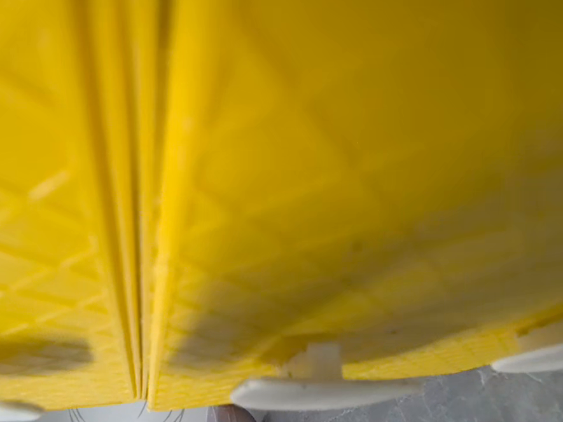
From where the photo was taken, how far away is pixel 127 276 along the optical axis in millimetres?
63

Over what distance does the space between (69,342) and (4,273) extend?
0.114 feet

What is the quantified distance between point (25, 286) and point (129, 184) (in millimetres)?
29

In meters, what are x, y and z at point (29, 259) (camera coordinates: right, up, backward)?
(-0.034, -0.006, -0.053)

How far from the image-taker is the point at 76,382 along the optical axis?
115mm

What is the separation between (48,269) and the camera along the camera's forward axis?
56 mm

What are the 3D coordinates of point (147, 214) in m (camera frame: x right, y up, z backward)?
(-0.016, 0.000, -0.050)

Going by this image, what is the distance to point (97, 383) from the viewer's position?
0.12 meters

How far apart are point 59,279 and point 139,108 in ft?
0.11

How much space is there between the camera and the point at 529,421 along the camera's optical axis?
178mm

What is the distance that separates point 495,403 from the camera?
19.4 cm

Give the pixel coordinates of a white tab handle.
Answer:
(319, 389)

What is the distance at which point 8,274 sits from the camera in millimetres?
56

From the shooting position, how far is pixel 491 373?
19.7cm

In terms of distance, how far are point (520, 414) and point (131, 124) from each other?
0.20 meters
